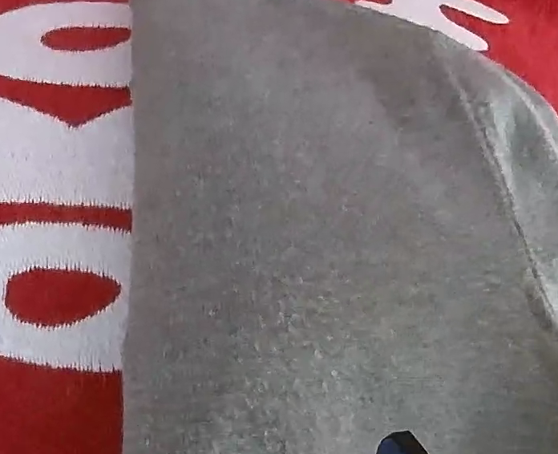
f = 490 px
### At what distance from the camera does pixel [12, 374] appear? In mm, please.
164 millimetres.

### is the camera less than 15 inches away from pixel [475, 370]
Yes.

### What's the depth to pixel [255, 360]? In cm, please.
13.7 centimetres.

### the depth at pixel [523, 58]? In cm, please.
33.4 centimetres.

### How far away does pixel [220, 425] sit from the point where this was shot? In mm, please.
129 millimetres.

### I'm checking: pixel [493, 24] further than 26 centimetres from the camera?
Yes.

